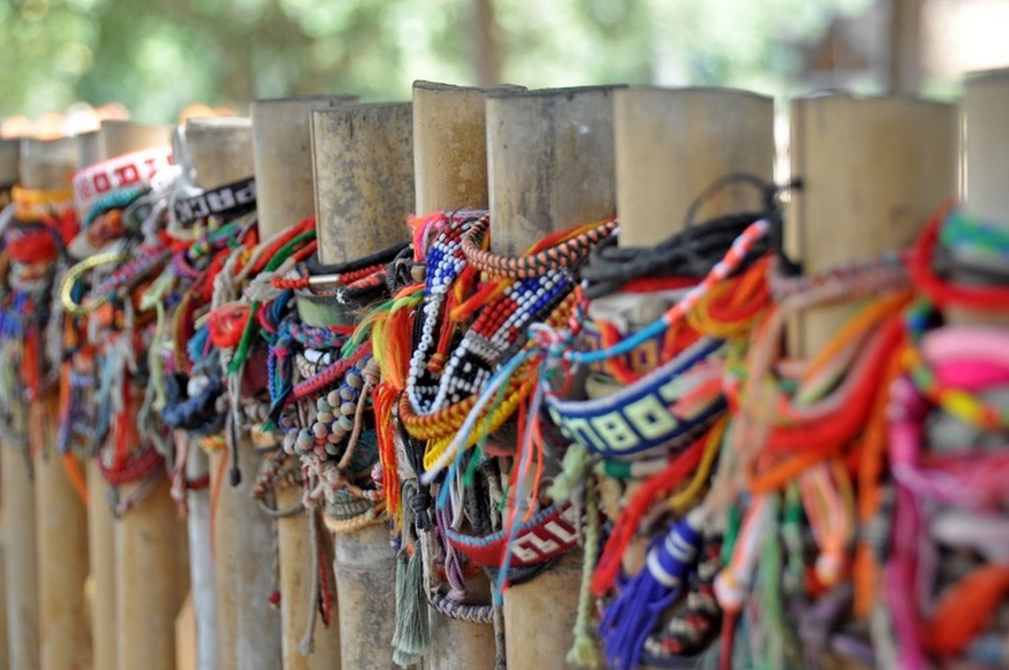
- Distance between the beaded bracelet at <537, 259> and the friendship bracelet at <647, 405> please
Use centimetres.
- 13.6 cm
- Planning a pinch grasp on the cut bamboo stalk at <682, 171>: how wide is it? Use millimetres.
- 64 mm
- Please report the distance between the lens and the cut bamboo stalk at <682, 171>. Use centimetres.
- 94.3 cm
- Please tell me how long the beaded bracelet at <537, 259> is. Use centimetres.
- 7.5 cm
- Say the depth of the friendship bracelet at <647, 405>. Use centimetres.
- 92.3 cm
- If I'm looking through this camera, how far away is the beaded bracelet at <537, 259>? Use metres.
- 1.032 m
